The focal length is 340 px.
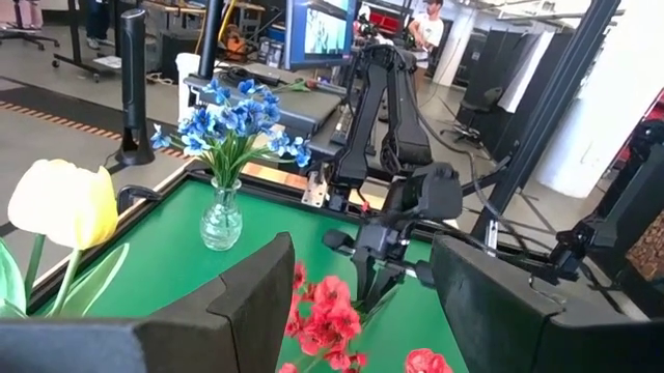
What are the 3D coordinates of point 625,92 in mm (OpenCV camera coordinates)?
(3245, -1087, 3715)

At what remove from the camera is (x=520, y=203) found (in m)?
3.839

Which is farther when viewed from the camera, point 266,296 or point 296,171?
point 296,171

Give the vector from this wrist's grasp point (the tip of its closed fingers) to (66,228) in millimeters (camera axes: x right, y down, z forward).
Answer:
(-160, 3, 77)

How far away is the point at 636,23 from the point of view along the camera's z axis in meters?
3.559

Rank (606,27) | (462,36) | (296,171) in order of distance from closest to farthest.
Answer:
(606,27), (296,171), (462,36)

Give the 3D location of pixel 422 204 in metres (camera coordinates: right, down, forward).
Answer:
(0.112, 0.019, 0.428)

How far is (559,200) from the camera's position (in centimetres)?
423.2

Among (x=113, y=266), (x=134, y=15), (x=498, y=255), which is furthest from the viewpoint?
(x=134, y=15)

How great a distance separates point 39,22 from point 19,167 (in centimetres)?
356.9

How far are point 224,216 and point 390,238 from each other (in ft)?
1.037

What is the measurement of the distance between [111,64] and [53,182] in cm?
496.2

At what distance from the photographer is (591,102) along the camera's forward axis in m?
3.915

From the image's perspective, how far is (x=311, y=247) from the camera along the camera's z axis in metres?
0.709

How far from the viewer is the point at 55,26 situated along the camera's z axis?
451.8cm

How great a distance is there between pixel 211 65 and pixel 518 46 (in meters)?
5.018

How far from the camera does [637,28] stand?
140.12 inches

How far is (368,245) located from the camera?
46.7 centimetres

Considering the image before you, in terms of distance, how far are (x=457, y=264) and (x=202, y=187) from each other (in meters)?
0.798

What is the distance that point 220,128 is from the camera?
487mm

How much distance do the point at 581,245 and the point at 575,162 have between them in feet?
13.724

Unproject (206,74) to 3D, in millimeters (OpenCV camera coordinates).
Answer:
(-430, -390, 1125)

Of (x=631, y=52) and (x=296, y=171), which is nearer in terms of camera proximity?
(x=296, y=171)

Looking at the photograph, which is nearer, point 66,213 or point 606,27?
point 66,213

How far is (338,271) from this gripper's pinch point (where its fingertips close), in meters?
0.570

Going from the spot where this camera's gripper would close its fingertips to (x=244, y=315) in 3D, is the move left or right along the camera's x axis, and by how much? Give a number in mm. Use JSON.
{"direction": "left", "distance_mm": 27}

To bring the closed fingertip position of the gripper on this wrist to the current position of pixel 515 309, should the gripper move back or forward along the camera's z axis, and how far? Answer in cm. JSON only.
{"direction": "back", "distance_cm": 4.5}
